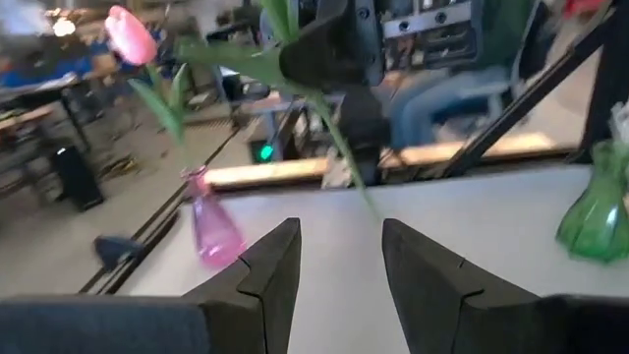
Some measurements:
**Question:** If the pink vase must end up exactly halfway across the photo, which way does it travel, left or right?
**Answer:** right

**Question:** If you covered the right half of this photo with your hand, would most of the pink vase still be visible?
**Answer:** yes

